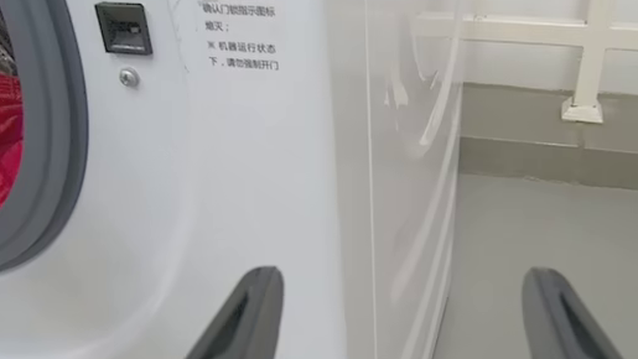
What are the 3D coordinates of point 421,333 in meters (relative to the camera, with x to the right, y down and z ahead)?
(0.102, 0.155, 0.590)

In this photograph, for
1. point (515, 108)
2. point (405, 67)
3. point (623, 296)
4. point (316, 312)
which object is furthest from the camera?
point (515, 108)

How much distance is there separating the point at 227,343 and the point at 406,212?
0.344 meters

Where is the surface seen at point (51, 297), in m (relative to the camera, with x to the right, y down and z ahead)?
(-0.172, 0.077, 0.402)

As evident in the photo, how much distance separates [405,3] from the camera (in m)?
0.350

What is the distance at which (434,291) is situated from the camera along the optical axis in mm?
630

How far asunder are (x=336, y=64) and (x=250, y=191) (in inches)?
2.83

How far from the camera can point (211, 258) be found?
0.311 m

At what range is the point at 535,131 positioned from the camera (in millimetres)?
1140

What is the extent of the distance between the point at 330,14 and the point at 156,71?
3.72 inches

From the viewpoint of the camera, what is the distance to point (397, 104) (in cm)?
35.6

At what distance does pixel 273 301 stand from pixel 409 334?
42.6 cm

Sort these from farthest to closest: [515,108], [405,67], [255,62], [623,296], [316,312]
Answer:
[515,108] > [623,296] > [405,67] > [316,312] > [255,62]

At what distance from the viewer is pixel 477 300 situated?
82.6 cm

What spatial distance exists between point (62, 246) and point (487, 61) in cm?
110.0

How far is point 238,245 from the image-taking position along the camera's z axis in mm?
302

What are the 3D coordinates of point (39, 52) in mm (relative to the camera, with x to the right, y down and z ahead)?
(-132, -59, 307)

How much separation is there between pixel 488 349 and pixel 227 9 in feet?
2.047

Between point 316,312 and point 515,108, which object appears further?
point 515,108

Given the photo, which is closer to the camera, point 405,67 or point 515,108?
point 405,67

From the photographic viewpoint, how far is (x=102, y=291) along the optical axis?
1.250 ft

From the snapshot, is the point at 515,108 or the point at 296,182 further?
the point at 515,108

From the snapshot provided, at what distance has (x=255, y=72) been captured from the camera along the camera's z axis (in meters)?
0.253
